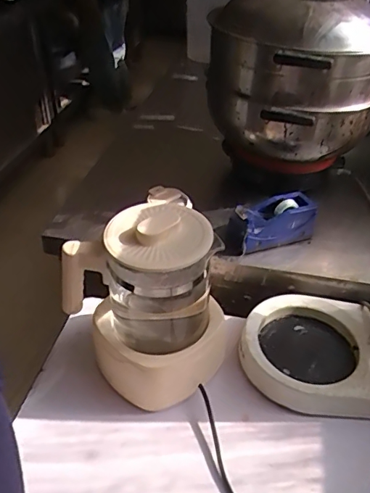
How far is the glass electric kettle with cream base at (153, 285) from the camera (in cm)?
62.4
